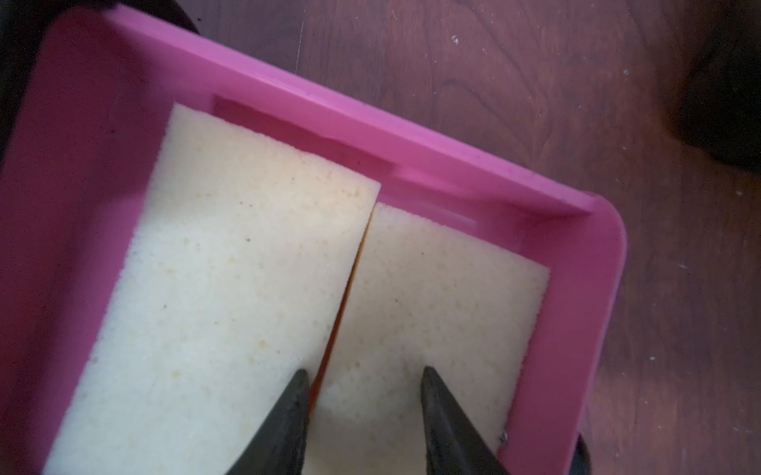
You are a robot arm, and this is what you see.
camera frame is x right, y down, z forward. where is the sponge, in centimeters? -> (2.8, 1.8, 9.6)
